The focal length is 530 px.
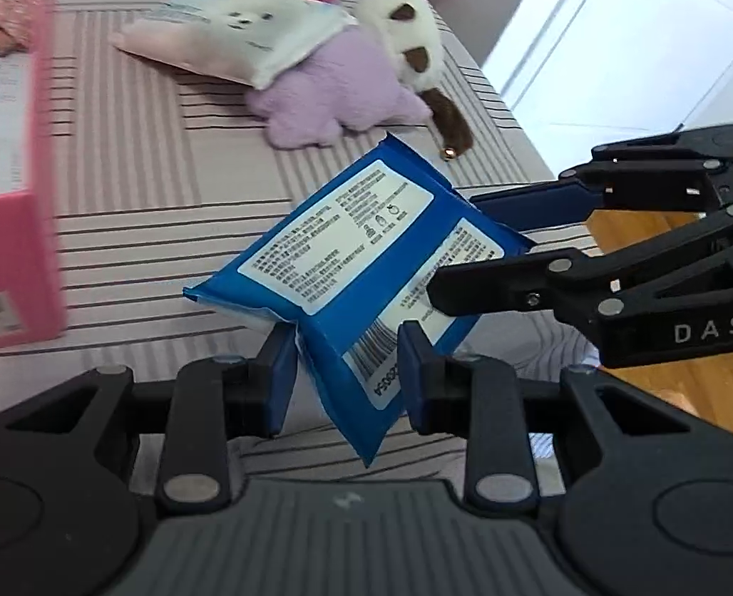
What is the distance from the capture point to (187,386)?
0.095 meters

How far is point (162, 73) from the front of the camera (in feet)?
1.040

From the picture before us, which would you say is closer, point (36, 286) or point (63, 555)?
point (63, 555)

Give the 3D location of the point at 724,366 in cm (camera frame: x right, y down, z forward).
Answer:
(107.5, 25.3, 134.1)

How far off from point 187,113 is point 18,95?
11.3 cm

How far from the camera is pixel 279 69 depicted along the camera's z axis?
0.930ft

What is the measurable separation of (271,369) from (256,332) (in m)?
0.143

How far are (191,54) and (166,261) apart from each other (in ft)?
0.443

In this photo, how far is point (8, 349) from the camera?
0.205m

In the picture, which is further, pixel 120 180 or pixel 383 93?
pixel 383 93

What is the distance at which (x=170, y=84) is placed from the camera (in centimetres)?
31.4

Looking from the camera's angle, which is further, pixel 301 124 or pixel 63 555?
pixel 301 124

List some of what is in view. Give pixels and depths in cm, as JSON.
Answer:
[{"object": "white bear-face pouch", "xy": [241, 38], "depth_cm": 28.4}, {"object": "purple plush", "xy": [334, 85], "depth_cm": 31.5}, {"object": "white-and-brown plush", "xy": [405, 34], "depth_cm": 33.5}, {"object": "striped bed", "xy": [142, 170], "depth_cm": 27.8}, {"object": "blue wipes pack", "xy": [356, 241], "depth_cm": 18.7}]

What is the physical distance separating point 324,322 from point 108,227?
0.158 m

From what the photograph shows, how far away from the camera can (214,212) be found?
0.283 m

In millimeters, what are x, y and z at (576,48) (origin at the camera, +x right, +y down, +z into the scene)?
(444, -500, 954)

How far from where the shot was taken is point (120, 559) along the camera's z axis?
0.154 ft

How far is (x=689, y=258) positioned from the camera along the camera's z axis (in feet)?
0.454
